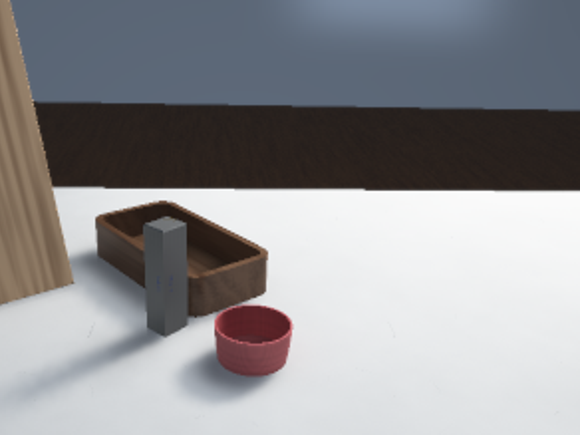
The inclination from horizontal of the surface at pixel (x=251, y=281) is 90°.
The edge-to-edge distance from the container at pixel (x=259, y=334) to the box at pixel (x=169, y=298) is 2.5 cm.
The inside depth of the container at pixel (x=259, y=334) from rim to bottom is 1.7 cm.
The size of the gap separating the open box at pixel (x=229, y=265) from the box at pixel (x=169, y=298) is 0.7 cm.
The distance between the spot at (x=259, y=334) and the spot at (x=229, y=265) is 4.7 cm.
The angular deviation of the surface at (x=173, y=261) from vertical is 0°.
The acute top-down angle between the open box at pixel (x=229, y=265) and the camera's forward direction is 44°.
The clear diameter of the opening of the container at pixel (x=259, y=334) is 3.6 cm.
